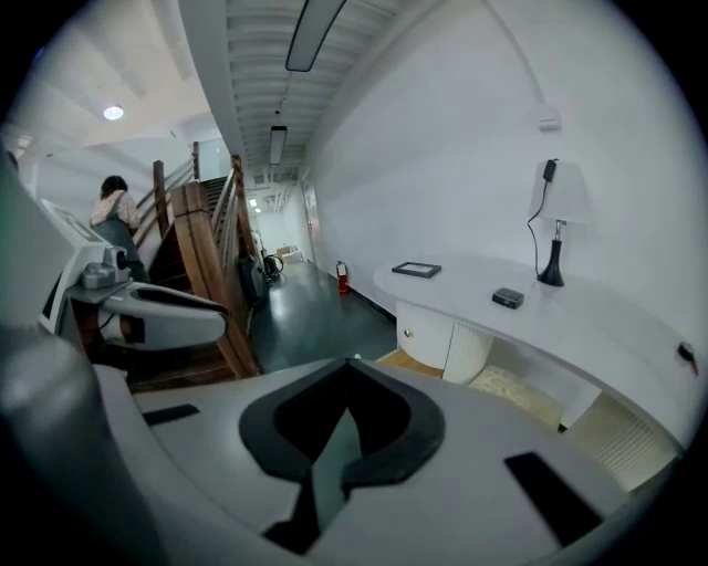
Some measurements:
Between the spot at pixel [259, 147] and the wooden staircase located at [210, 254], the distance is 281 cm.
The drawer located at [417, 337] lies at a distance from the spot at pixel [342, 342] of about 99 cm.
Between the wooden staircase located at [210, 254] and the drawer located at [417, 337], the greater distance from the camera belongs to the wooden staircase.
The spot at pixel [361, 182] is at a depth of 147 cm.
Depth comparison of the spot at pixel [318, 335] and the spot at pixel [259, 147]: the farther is the spot at pixel [259, 147].
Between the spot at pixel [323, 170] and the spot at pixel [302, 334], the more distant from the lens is the spot at pixel [323, 170].
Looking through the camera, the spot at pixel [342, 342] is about 139 cm away.
